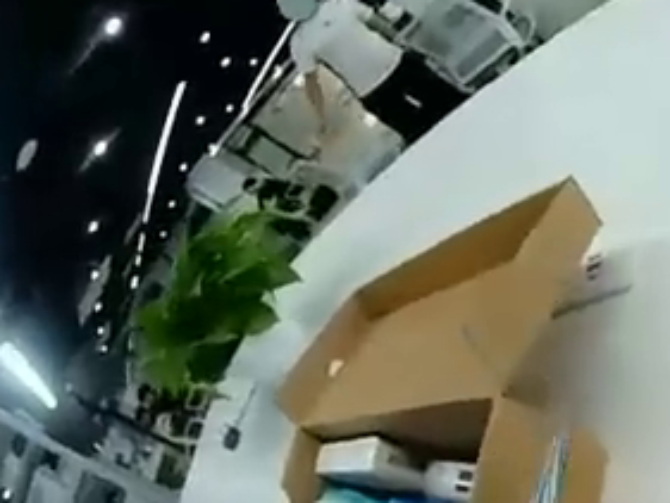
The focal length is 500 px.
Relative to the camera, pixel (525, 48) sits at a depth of 240.9 centimeters.
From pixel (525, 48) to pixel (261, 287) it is 222.3 centimeters.
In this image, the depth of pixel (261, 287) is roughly 82.7 centimeters.
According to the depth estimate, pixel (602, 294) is 32.6 centimeters from the camera.
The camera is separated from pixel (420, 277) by 46.8 centimeters.
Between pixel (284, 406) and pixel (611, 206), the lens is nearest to pixel (611, 206).
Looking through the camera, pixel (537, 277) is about 25.0 centimeters away.
